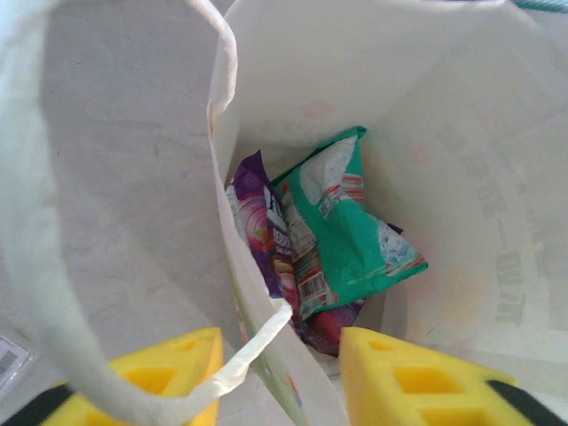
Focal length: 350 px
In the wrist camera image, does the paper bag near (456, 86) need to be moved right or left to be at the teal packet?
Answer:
left
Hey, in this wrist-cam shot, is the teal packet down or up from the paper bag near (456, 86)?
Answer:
down
